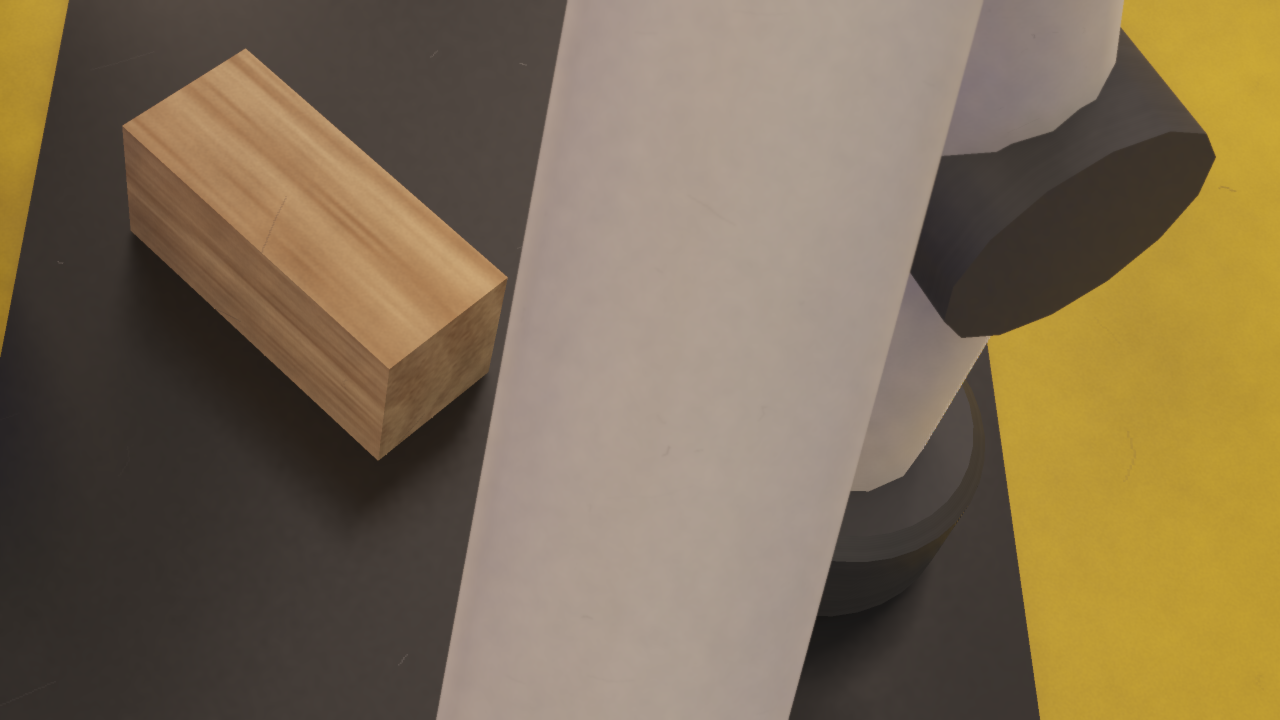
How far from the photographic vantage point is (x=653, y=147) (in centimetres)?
18.1

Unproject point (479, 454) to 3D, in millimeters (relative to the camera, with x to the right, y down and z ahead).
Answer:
(-37, 22, 434)

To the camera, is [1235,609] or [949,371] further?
[1235,609]

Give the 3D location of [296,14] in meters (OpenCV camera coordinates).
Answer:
(-0.089, -0.090, 0.495)

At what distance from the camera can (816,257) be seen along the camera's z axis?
0.184m

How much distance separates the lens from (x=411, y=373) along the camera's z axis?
0.408 m

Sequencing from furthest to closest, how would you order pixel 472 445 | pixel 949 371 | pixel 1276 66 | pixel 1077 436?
pixel 1276 66
pixel 1077 436
pixel 472 445
pixel 949 371

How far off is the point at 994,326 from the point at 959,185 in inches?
1.51

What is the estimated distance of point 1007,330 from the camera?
13.37 inches

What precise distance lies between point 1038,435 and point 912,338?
4.83 inches

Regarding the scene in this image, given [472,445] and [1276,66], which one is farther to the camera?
[1276,66]

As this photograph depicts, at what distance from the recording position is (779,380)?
0.620ft

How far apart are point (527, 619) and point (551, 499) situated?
0.049 ft

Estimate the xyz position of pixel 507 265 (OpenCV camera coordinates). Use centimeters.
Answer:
(-3.2, -2.3, 46.4)

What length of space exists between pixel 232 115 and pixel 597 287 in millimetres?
256

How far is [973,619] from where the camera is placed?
1.422 feet

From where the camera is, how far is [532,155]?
48.3 centimetres

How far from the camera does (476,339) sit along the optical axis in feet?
1.395

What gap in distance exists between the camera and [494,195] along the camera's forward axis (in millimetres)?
474

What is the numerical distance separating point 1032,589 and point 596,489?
10.55 inches

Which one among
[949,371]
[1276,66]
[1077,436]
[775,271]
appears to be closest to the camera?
[775,271]

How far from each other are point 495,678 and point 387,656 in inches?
7.85

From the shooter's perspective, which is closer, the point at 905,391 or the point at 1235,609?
the point at 905,391
